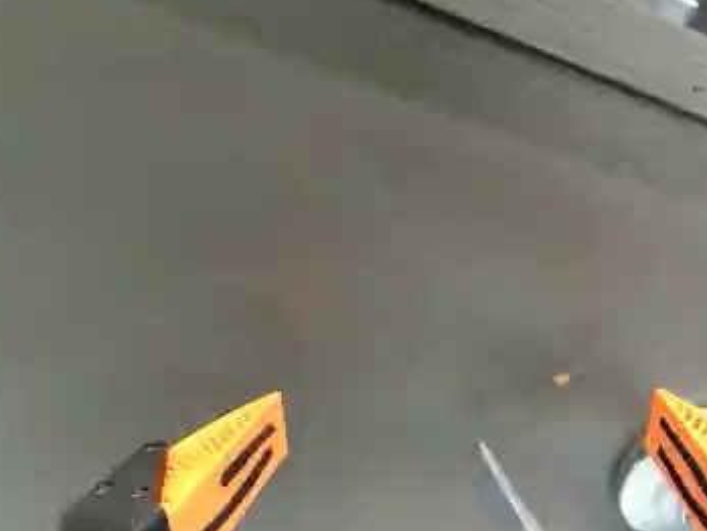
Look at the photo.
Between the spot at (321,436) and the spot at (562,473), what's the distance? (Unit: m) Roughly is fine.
0.12

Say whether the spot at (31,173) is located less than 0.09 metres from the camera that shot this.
no

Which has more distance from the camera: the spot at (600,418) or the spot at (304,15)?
spot at (600,418)

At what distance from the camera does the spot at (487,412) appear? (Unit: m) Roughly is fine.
0.20

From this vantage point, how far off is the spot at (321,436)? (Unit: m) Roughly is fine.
0.22

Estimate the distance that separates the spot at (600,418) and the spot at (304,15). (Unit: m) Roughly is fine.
0.19

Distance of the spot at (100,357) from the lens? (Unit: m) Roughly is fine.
0.22

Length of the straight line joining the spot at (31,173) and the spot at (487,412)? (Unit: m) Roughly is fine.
0.19

